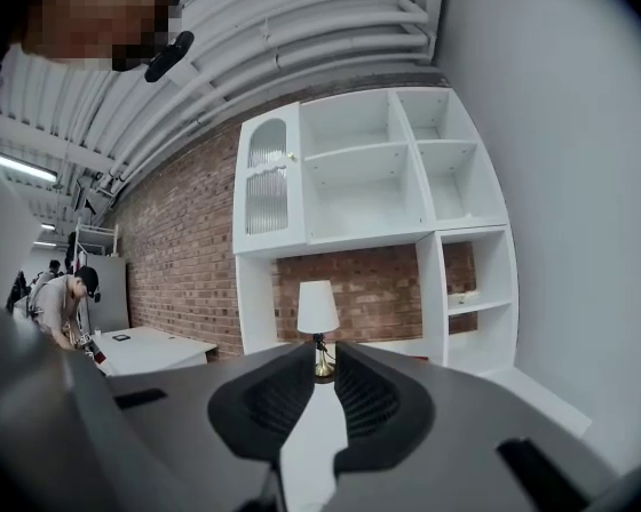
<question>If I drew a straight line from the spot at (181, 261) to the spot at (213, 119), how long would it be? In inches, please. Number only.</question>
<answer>52.1</answer>
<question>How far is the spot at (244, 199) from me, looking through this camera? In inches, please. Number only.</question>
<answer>25.1</answer>
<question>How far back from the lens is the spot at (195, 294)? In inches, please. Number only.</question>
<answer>43.5</answer>
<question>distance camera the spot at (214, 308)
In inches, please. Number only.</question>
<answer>41.1</answer>
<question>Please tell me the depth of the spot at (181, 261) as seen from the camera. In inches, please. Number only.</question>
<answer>46.4</answer>
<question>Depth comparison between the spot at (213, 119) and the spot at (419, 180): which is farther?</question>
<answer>spot at (213, 119)</answer>
